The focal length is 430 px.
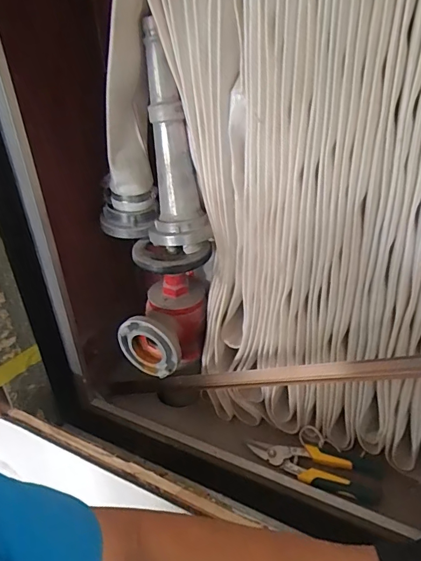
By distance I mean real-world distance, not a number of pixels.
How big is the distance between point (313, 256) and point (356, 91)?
0.198 metres

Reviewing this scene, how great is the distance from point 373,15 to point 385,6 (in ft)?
0.036

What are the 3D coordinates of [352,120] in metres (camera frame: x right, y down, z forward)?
(0.145, -0.162, 0.435)

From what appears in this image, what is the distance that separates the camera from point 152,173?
659 mm

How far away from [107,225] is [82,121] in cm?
36.9

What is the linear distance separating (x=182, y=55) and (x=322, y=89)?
0.189 metres

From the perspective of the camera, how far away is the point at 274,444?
27.06 inches

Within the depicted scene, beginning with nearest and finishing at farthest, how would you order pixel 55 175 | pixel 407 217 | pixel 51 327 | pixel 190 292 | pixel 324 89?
pixel 324 89, pixel 407 217, pixel 190 292, pixel 51 327, pixel 55 175

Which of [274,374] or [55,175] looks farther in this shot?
[55,175]

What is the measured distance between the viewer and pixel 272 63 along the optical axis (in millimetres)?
441

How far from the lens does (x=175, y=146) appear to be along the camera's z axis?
59.2 centimetres

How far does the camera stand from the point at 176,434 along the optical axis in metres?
0.696

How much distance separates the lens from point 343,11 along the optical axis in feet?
1.264

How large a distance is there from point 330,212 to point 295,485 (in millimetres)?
388

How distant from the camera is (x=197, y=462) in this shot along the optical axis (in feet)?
2.438

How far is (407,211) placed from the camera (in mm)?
474

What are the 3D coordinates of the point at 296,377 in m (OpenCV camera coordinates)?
(0.108, 0.123, 0.539)

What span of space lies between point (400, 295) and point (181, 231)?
11.96 inches

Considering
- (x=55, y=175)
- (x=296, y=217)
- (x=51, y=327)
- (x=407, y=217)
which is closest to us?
(x=407, y=217)

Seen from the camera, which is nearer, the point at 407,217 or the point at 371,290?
the point at 407,217

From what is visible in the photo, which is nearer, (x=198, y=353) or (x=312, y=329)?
(x=312, y=329)

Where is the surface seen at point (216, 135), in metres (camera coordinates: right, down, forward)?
(0.008, -0.181, 0.534)

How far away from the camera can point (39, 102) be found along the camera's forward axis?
0.849m
